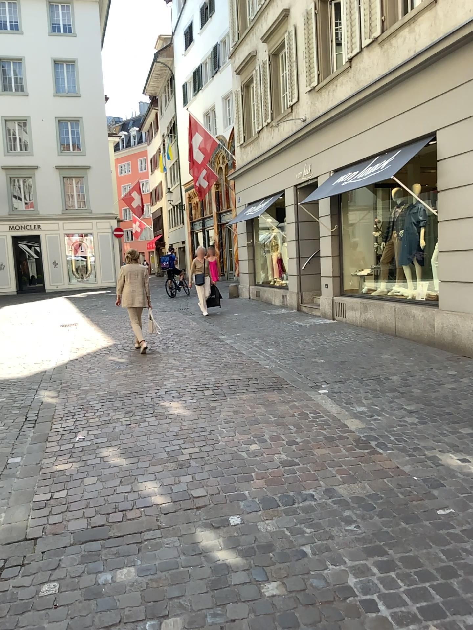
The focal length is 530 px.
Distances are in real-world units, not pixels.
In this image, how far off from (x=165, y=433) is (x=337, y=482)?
5.28ft

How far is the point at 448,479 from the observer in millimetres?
3381

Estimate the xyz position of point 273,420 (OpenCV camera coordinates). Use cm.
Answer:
(31, 94, 459)

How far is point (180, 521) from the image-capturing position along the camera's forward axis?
2.98 metres

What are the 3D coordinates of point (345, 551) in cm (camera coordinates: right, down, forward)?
(53, 118, 261)

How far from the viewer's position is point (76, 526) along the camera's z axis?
3.01 m

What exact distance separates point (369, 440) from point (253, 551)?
68.2 inches

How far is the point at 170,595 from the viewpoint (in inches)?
92.4

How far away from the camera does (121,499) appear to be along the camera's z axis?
3.29 meters

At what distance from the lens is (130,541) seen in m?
2.82

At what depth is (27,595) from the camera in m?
2.41

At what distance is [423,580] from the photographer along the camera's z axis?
2363mm

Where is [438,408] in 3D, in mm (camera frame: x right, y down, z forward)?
(1838, 873, 4809)

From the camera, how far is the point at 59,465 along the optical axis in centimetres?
388
